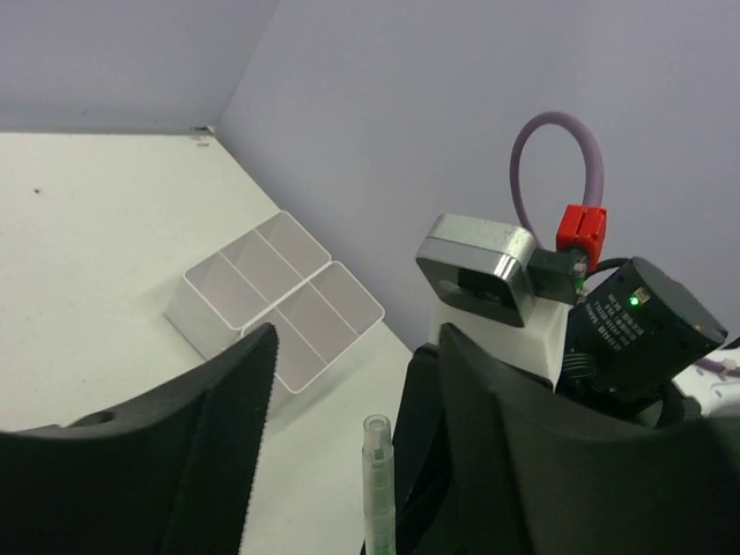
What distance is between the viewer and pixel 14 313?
1.429ft

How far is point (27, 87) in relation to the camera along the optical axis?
594 millimetres

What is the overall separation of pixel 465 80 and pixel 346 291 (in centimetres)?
37.6

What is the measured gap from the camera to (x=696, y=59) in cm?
55.1

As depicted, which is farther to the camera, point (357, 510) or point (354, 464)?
point (354, 464)

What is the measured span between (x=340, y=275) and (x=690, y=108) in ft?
1.622

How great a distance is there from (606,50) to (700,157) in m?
0.186

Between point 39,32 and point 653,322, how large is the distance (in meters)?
0.727

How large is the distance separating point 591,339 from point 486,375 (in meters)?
0.152

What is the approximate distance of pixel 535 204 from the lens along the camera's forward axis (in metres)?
0.678

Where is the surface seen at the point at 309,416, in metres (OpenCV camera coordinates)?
(-0.085, 0.170, 0.564)

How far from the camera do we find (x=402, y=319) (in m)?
0.834

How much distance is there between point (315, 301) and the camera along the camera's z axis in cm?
55.3

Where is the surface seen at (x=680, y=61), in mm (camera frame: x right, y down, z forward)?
(380, -275, 559)

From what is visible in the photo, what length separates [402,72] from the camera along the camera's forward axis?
2.372 ft

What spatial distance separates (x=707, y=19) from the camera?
21.18 inches

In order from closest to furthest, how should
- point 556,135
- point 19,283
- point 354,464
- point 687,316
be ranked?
1. point 687,316
2. point 19,283
3. point 354,464
4. point 556,135

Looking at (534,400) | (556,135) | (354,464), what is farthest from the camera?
(556,135)

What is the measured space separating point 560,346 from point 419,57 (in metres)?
0.646

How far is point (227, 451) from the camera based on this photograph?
0.324 feet

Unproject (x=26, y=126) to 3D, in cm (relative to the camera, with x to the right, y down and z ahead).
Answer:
(-48.9, -21.5, 62.1)

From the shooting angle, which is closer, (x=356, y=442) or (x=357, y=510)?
(x=357, y=510)

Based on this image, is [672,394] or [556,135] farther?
[556,135]
